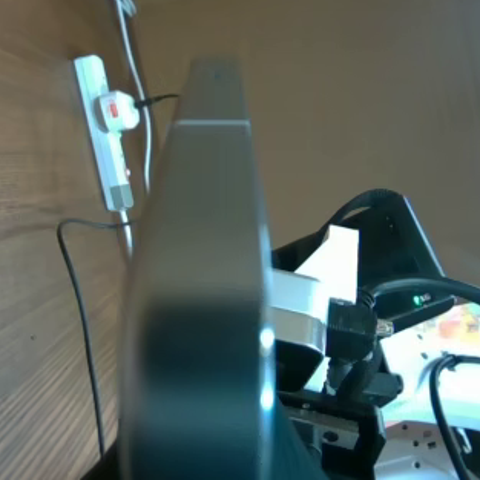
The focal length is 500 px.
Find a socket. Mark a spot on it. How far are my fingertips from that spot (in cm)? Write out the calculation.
Where the fingertips would meet: pixel (210, 382), depth ≈ 9.5 cm
Socket: pixel (89, 68), depth ≈ 64.2 cm
Forward = object depth - fingertip depth = 64.2 - 9.5 = 54.7 cm
Right of the fingertips ≈ -16.2 cm
Down from the fingertips ≈ -21.2 cm
Total distance = √(forward² + right² + down²) = √(54.7² + (-16.2)² + (-21.2)²) = 60.9 cm
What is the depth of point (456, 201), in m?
1.01
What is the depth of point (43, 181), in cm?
48.6
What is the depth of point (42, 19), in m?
0.56
